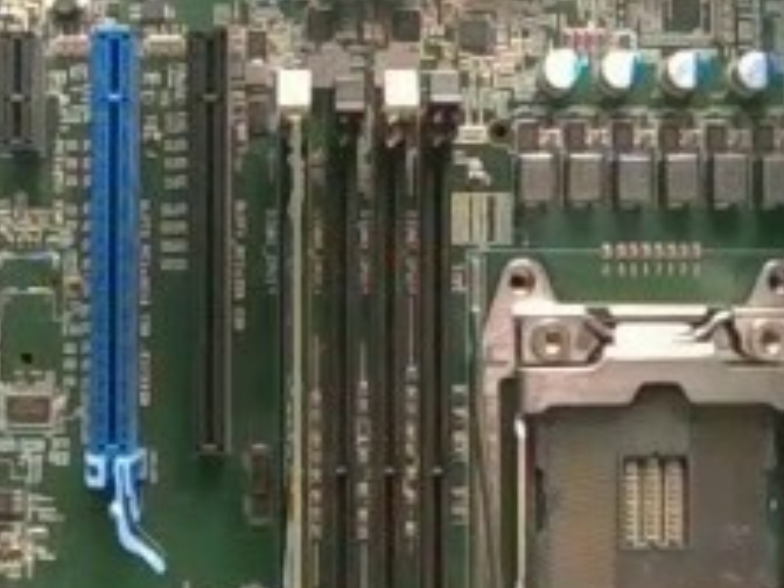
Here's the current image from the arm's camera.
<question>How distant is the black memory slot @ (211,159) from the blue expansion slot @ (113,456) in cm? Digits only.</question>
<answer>6.7</answer>
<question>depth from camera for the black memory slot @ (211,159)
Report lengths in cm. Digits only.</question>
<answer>29.8</answer>
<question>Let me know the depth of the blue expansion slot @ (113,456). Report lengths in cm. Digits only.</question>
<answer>29.2</answer>
